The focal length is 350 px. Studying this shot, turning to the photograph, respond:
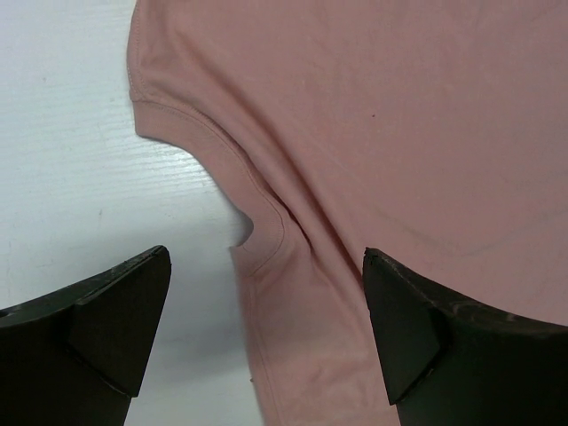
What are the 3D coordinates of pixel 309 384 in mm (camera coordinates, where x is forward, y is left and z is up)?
(275, -25, -134)

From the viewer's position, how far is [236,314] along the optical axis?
0.857 ft

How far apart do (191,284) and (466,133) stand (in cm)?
25.2

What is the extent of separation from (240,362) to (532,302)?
270mm

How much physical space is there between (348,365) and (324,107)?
0.669 feet

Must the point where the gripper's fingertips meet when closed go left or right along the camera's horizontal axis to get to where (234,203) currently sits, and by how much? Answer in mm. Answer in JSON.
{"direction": "left", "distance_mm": 25}

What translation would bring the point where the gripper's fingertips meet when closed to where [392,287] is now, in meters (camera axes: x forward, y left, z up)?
(-0.040, -0.042, -0.005)

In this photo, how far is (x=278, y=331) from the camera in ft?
0.879

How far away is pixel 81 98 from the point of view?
22.8 cm

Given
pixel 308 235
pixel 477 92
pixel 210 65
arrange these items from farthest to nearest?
1. pixel 477 92
2. pixel 308 235
3. pixel 210 65

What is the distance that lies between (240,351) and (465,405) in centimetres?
21.6

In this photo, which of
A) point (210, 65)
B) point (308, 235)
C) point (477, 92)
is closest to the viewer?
point (210, 65)

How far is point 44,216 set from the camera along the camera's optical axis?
0.230 metres

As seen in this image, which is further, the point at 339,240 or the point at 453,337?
the point at 339,240

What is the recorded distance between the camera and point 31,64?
0.724 feet

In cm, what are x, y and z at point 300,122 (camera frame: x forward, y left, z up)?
(25.7, -1.7, 6.9)

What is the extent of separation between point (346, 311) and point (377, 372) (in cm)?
6.1

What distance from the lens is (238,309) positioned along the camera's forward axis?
261 mm

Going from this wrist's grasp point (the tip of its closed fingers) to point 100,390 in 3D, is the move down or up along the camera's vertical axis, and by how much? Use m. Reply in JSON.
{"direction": "down", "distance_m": 0.030}

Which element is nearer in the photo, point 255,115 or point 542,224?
point 255,115

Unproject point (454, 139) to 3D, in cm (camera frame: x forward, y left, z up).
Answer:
(28.6, -14.7, 6.3)

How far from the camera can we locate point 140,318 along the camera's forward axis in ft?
0.390

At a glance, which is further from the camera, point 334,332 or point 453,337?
point 334,332

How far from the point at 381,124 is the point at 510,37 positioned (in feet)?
0.461

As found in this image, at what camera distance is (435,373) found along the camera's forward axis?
80 mm

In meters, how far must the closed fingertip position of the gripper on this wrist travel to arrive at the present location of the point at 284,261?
0.116

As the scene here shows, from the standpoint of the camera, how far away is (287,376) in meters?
0.271
